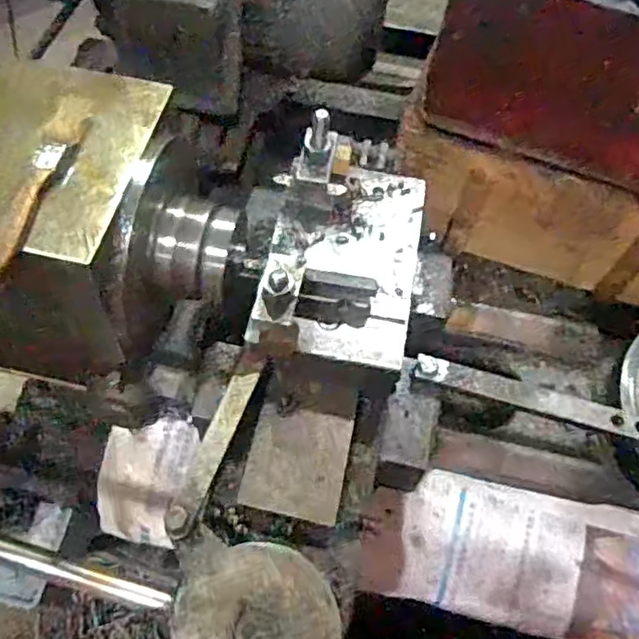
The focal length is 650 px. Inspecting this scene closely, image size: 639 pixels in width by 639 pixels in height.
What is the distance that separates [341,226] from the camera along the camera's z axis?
50.9 centimetres

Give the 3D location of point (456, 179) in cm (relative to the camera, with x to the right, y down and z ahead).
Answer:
(13.5, -14.1, 64.6)

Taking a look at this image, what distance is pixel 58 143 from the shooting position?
1.278 ft

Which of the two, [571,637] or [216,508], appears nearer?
[216,508]

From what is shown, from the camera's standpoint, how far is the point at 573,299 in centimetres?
73.7

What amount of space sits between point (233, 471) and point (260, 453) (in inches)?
0.87

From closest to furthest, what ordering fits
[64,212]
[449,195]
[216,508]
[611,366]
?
1. [64,212]
2. [216,508]
3. [611,366]
4. [449,195]

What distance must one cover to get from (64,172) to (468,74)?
0.351 m

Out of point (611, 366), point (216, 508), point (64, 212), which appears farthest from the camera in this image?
point (611, 366)

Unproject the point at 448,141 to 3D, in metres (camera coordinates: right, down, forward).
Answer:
(0.121, -0.170, 0.614)

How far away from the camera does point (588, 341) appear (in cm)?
55.9

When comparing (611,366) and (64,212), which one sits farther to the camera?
(611,366)

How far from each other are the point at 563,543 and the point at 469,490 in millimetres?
87

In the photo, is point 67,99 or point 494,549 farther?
point 494,549

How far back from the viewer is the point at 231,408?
452mm

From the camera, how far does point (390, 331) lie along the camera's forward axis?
468mm

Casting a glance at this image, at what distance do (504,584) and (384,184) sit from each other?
0.352 meters

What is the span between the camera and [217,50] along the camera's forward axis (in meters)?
0.587

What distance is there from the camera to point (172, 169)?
66.9cm

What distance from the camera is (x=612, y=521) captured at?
57.1 centimetres

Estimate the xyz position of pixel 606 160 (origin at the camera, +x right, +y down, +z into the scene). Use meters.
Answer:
(0.251, -0.141, 0.576)

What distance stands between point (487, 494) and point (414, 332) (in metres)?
0.154

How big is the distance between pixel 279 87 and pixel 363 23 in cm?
12.5
